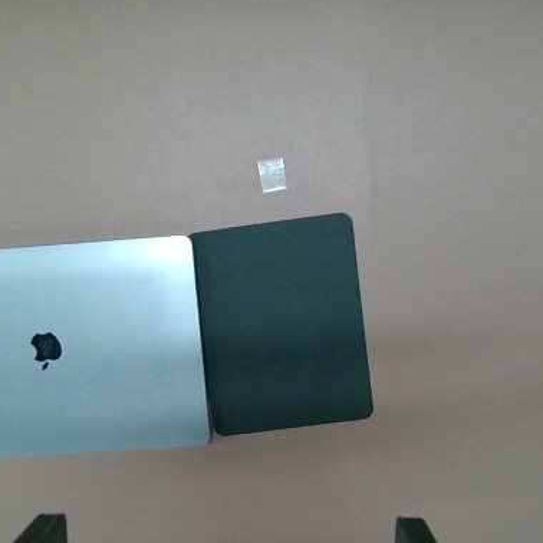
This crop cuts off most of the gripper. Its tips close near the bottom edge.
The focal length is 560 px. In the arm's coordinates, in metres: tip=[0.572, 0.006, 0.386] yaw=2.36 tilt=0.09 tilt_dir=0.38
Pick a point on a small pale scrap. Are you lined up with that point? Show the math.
Small pale scrap: pixel (270, 168)
Where the gripper would land: (271, 314)
Gap right in the picture ≈ 0.002 m
Gap up in the picture ≈ 0.139 m
Picture right, in the arm's axes = (cos(yaw), sin(yaw)) = (cos(2.36), sin(2.36)) = (-0.710, 0.704)
Picture up, in the arm's axes = (-sin(yaw), cos(yaw)) = (-0.704, -0.710)
Move = gap right * picture right + gap up * picture up = 0.002 * (-0.710, 0.704) + 0.139 * (-0.704, -0.710) = (-0.099, -0.097) m
Goal = tip + move = (0.572, 0.006) + (-0.099, -0.097) = (0.473, -0.091) m
Length of the move = sqrt((-0.099)^2 + (-0.097)^2) = 0.139 m
Lined up (within 0.02 m)? 0.139 >= 0.02, so no
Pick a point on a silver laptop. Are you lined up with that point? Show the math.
Silver laptop: pixel (40, 349)
Where the gripper would land: (271, 314)
Gap right in the picture ≈ -0.226 m
Gap up in the picture ≈ -0.028 m
Picture right, in the arm's axes = (cos(yaw), sin(yaw)) = (cos(2.36), sin(2.36)) = (-0.710, 0.704)
Picture up, in the arm's axes = (-sin(yaw), cos(yaw)) = (-0.704, -0.710)
Move = gap right * picture right + gap up * picture up = -0.226 * (-0.710, 0.704) + (-0.028) * (-0.704, -0.710) = (0.180, -0.139) m
Goal = tip + move = (0.572, 0.006) + (0.180, -0.139) = (0.752, -0.133) m
Length of the move = sqrt(0.180^2 + (-0.139)^2) = 0.227 m
Lined up (within 0.02 m)? 0.227 >= 0.02, so no
